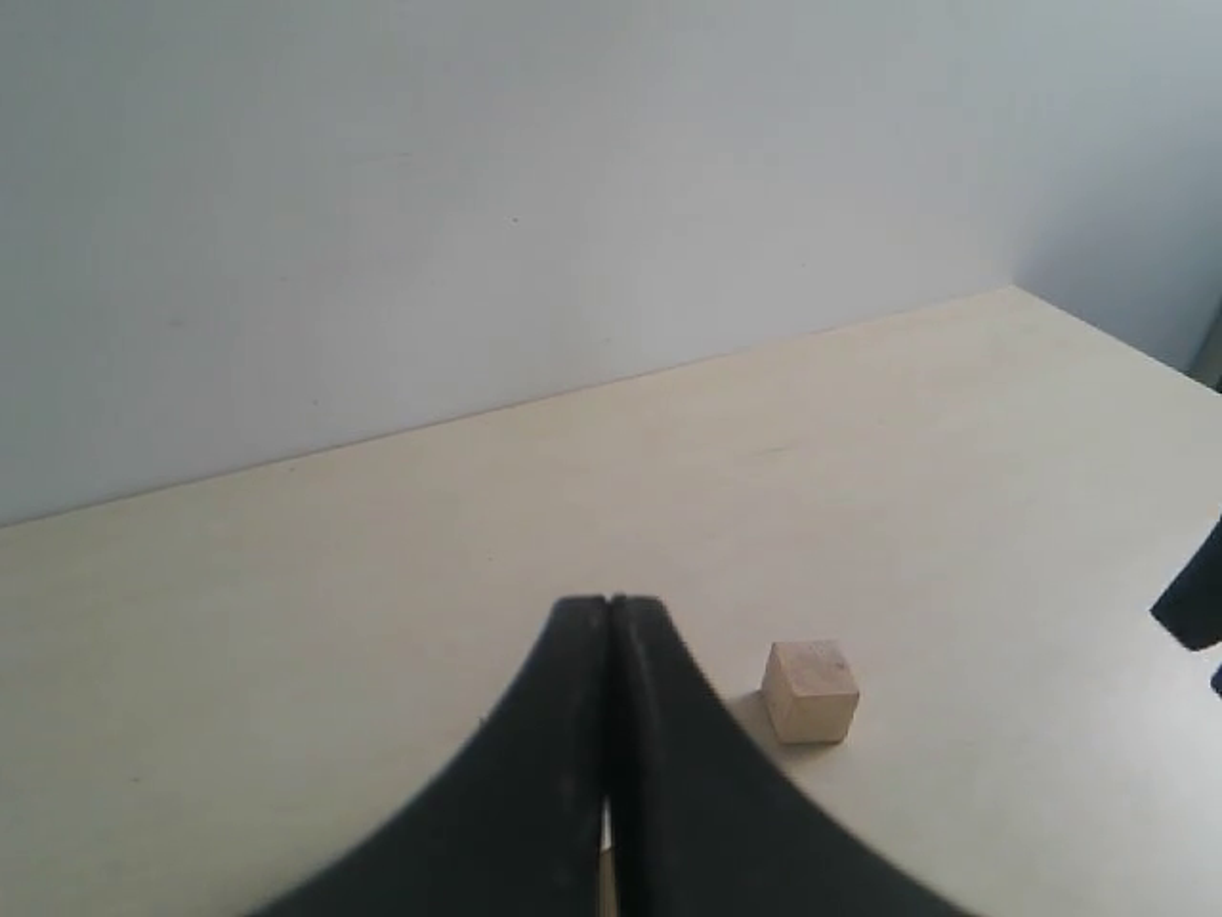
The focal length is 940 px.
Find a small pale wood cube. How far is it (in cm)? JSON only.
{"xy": [812, 696], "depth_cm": 50.0}
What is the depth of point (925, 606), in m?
0.62
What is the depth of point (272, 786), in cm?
47.5
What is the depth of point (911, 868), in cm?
46.9
